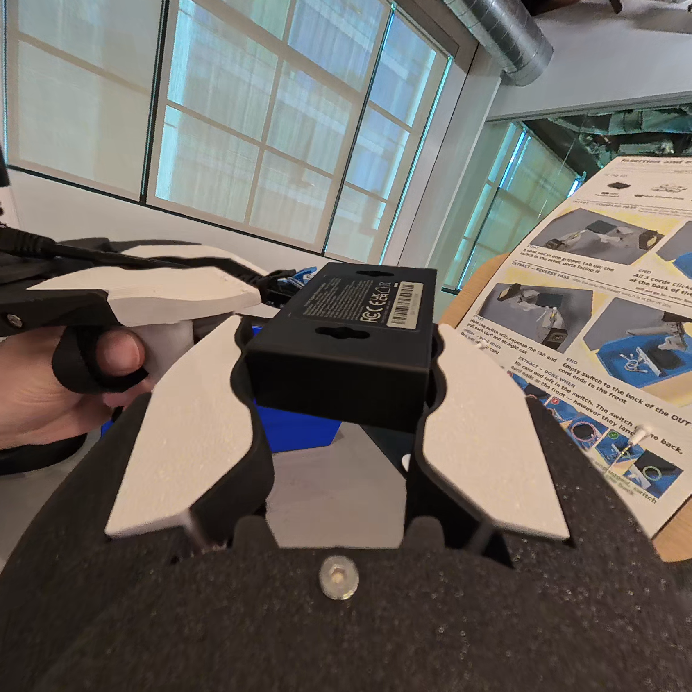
Prompt: What distance is pixel column 473, row 471 from the camera at? Measure in millimeters. Digits only.
Response: 69

Prompt: Quick one: depth of pixel column 561, row 271? Measure in millimeters. Digits only.
Response: 415

Prompt: Need depth of pixel column 498, row 372 from the camera. Measure in millimeters. Digits only.
Response: 98

Prompt: What's the distance from my viewpoint to pixel column 513, row 184? Measure in millimeters. Digits only.
Response: 4235

Prompt: Compute the norm of the vector from pixel column 513, row 184 to pixel column 242, row 576. Measure in millimeters. Digits only.
Response: 5145

Prompt: Q: distance between pixel column 137, row 76 and pixel column 473, row 471? Measure in millimeters. Digits only.
Response: 3017

Prompt: the depth at pixel column 137, row 76? Measure in millimeters. Digits only.
Response: 2109

Prompt: How big is the depth gap between pixel column 22, row 21 and pixel column 242, row 576? Measure in millimeters. Digits only.
Response: 1740

